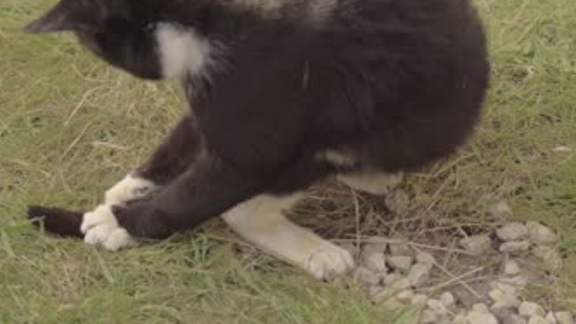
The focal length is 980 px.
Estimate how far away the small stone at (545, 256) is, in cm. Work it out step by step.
Edges: (538, 244), (559, 269)
Real span ~ 6.8 cm
Apparent span = sqrt((559 - 538)**2 + (269 - 244)**2) = 33 px
Distance = focal length * real span / apparent span = 980 * 6.8 / 33 = 201.9 cm
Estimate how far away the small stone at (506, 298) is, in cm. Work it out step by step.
Edges: (489, 298), (517, 297)
Real span ~ 5.6 cm
Apparent span = sqrt((517 - 489)**2 + (298 - 297)**2) = 28 px
Distance = focal length * real span / apparent span = 980 * 5.6 / 28 = 196.0 cm
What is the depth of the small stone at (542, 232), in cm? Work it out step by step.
Edges: (525, 224), (556, 239)
Real span ~ 7.6 cm
Apparent span = sqrt((556 - 525)**2 + (239 - 224)**2) = 34 px
Distance = focal length * real span / apparent span = 980 * 7.6 / 34 = 219.1 cm
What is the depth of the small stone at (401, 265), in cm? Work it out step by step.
Edges: (385, 260), (412, 262)
Real span ~ 5.8 cm
Apparent span = sqrt((412 - 385)**2 + (262 - 260)**2) = 27 px
Distance = focal length * real span / apparent span = 980 * 5.8 / 27 = 210.5 cm
